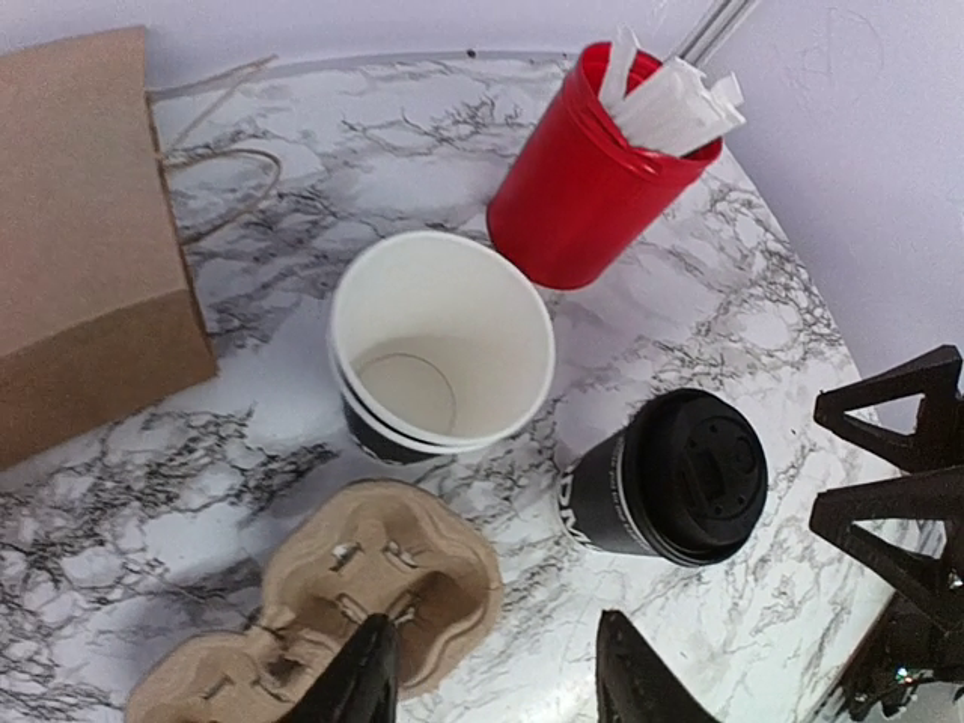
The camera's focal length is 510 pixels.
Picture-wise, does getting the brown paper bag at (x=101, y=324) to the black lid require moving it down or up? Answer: down
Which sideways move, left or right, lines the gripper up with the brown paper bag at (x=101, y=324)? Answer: left
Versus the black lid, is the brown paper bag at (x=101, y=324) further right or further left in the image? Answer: left
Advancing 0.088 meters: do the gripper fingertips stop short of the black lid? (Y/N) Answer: Y.
